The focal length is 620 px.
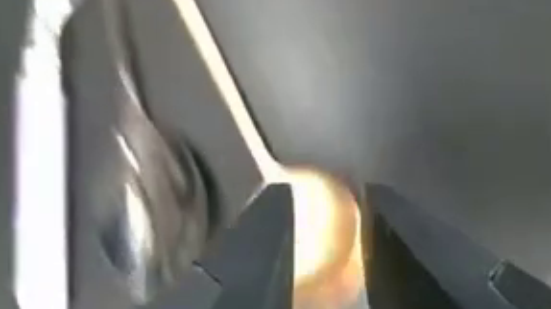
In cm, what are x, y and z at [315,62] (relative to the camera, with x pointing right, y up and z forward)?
(1.4, 3.1, 21.0)

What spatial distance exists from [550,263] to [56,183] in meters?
0.172

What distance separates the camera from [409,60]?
0.204 m

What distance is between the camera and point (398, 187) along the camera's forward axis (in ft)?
0.681

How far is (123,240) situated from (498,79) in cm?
14.1

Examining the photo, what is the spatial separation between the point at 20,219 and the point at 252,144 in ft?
0.312

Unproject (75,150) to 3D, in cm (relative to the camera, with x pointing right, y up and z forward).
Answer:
(-7.4, 0.2, 23.2)

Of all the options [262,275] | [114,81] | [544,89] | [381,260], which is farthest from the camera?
[114,81]

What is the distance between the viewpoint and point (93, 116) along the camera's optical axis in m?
0.230

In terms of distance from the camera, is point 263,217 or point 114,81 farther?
point 114,81

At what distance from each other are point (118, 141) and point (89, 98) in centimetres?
1.9

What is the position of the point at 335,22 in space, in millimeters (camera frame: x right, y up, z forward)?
(20, 45, 208)

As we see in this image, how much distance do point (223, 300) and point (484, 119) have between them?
155 mm

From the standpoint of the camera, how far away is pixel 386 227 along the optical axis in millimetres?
90

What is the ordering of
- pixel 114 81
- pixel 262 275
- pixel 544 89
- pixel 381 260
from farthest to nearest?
pixel 114 81 → pixel 544 89 → pixel 381 260 → pixel 262 275

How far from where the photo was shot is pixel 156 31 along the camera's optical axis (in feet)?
0.729

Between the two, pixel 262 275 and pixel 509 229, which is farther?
pixel 509 229

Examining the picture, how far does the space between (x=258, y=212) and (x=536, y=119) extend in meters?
0.137

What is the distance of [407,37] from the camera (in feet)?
0.669

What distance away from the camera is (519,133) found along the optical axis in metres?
0.198

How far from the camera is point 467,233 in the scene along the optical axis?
0.667 feet

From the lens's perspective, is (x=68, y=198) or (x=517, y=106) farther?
(x=68, y=198)

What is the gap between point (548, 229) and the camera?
198 millimetres
